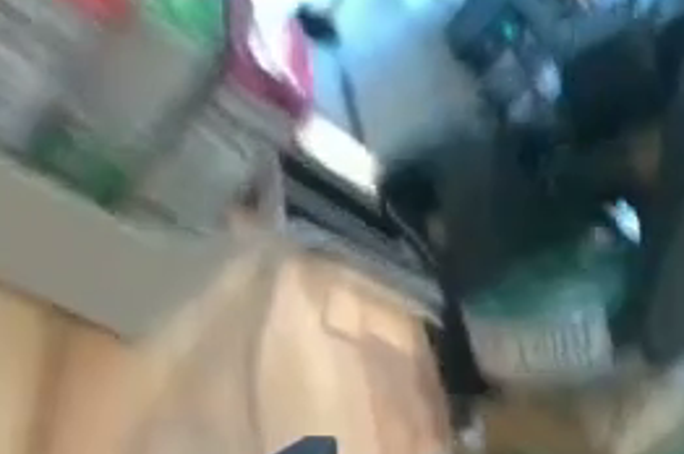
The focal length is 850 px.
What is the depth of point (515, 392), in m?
0.192
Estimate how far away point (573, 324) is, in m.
0.181
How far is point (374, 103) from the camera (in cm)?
339.6
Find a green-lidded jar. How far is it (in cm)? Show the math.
Position in the image: (536, 319)
Opposite edges: (473, 353), (624, 295)
Apparent size = √((624 − 473)² + (353 − 295)²) = 162 px
Real size ≈ 3.7 cm
Depth = focal length × real size / apparent size = 850 × 3.7 / 162 = 19.4 cm
